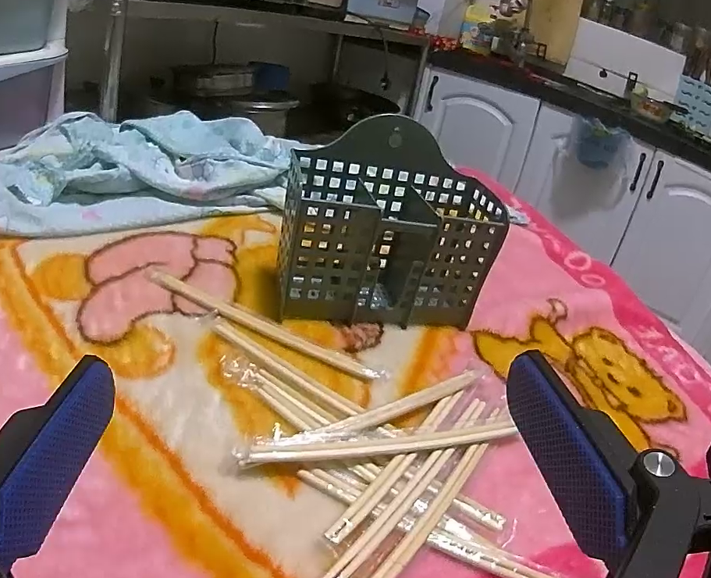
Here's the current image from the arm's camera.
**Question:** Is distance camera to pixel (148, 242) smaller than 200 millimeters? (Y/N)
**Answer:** N

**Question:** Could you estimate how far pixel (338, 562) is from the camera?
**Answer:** 210 millimeters

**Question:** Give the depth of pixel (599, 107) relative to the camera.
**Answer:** 1290 millimeters

